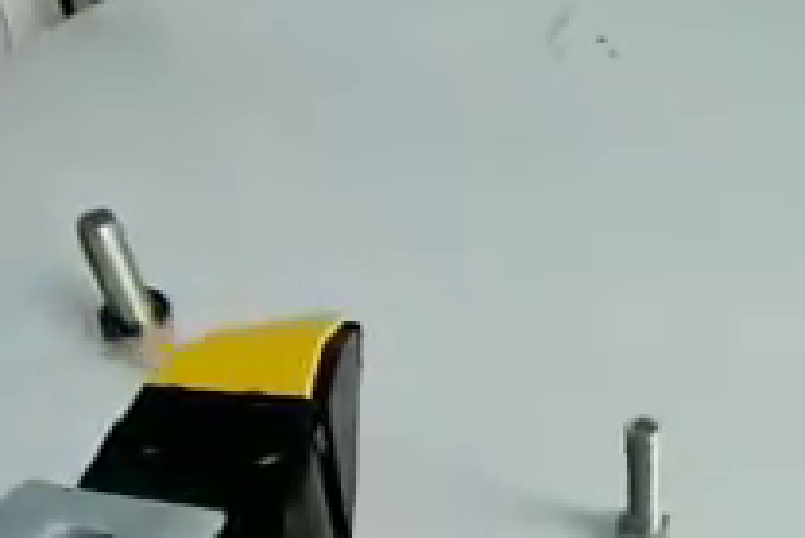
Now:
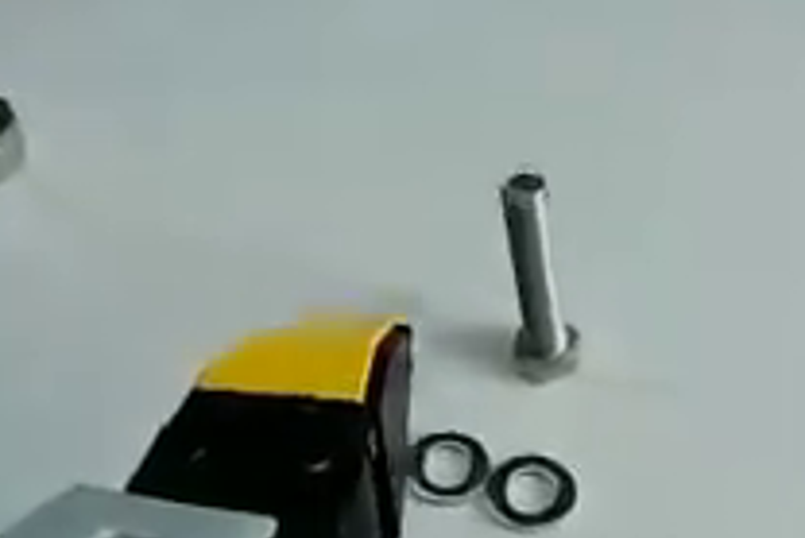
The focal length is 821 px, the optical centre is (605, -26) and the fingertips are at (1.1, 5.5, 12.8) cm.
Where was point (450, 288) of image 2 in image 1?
[569, 484]
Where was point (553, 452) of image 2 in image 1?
out of view
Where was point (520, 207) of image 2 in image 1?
[638, 441]
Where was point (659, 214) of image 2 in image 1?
[735, 423]
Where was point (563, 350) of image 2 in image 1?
[657, 530]
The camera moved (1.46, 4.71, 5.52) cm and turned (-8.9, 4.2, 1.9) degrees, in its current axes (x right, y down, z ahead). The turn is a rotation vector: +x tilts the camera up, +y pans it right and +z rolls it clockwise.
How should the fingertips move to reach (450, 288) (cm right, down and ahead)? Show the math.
Same point in image 1: (569, 484)
Lens distortion: too large to triangulate
Depth by eye: about 20.3 cm
Right of the camera: about -4.1 cm
Down from the camera: about 8.3 cm
From the fingertips = (right, down, depth) - fingertips = (-4.1, 8.3, 20.3) - (1.1, 5.5, 12.8) = (-5.2, 2.8, 7.5) cm
Would closing now pinch that exact spot? no
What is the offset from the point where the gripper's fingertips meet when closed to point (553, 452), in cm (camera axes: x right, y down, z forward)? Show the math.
Same point in image 1: out of view, so can't triangulate
Depth by eye: about 15.9 cm
Right of the camera: about -1.1 cm
Down from the camera: about 10.6 cm
From the fingertips = (right, down, depth) - fingertips = (-1.1, 10.6, 15.9) - (1.1, 5.5, 12.8) = (-2.2, 5.1, 3.1) cm
Would closing now pinch that exact spot? no
